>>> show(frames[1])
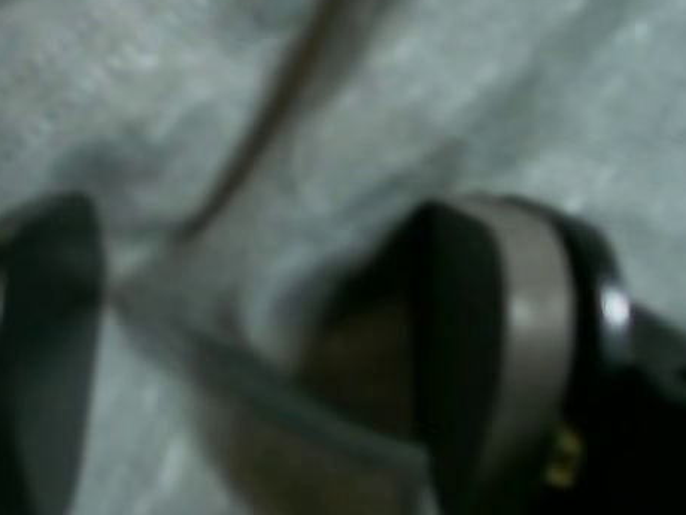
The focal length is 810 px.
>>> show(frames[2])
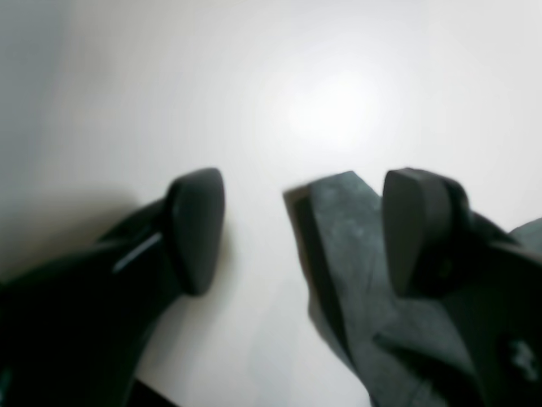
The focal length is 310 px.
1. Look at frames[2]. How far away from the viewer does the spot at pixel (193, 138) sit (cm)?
15.7
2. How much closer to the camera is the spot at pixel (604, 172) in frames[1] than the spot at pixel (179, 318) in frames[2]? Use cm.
3.3
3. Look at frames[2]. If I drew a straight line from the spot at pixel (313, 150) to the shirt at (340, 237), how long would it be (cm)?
5.4
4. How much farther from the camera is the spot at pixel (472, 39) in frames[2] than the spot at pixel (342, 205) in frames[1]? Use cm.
10.7
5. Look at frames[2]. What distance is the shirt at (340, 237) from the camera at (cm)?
18.1
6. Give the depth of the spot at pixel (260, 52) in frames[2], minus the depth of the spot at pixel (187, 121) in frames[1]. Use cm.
5.4
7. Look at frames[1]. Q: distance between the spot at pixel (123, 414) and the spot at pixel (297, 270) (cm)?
3.2
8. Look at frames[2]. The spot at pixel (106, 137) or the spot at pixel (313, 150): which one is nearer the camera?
spot at pixel (106, 137)
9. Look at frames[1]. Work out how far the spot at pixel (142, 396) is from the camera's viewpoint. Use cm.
11.1
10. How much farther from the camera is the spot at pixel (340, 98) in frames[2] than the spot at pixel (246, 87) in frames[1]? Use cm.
6.7
